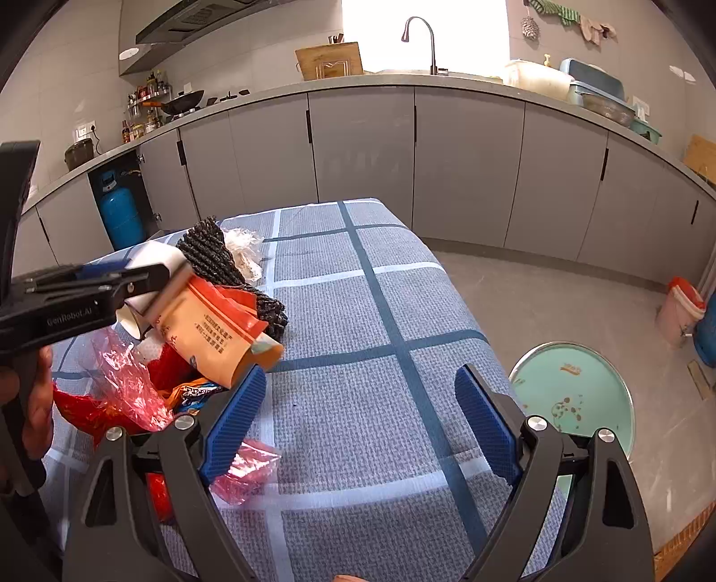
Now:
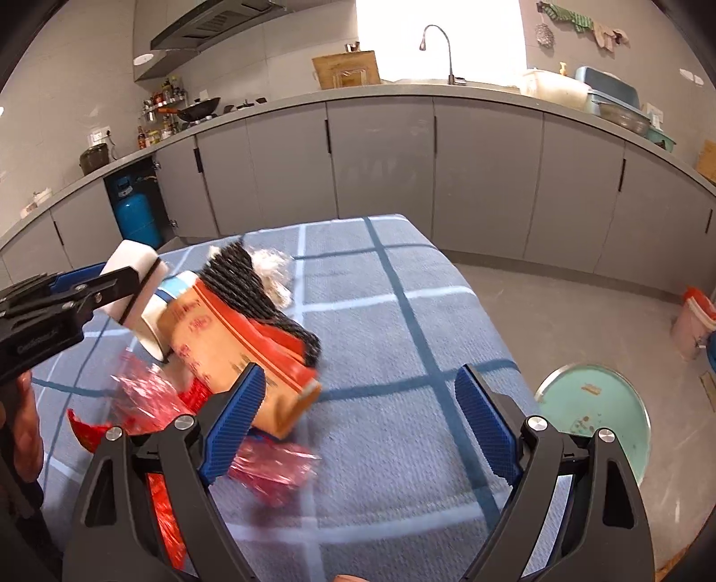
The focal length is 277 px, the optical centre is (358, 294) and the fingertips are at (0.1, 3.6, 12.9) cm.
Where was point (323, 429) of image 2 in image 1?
[286, 396]
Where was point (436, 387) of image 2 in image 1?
[400, 356]
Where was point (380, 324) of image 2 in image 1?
[347, 297]
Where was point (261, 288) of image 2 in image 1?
[232, 261]
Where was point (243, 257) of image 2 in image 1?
[216, 232]
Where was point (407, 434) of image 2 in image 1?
[369, 401]
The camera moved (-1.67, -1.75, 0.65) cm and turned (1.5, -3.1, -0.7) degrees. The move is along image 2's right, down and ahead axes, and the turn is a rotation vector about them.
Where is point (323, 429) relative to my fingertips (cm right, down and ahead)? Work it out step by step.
Match in image 1: (286, 396)
Lens distortion: too large to triangulate
Estimated depth ≈ 17.4 cm
Right of the camera ≈ -2.4 cm
Down from the camera ≈ 9.3 cm
From the fingertips = (right, down, depth) - fingertips = (-2.4, 9.3, 17.4) - (0.1, 3.6, 12.9) = (-2.5, 5.7, 4.5) cm
Would closing now pinch that exact spot? no
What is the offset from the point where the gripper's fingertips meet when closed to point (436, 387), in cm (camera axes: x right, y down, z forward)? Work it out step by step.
Match in image 1: (400, 356)
Lens distortion: too large to triangulate
Estimated depth ≈ 19.2 cm
Right of the camera ≈ 5.8 cm
Down from the camera ≈ 6.9 cm
From the fingertips = (right, down, depth) - fingertips = (5.8, 6.9, 19.2) - (0.1, 3.6, 12.9) = (5.7, 3.3, 6.3) cm
Would closing now pinch that exact spot? no
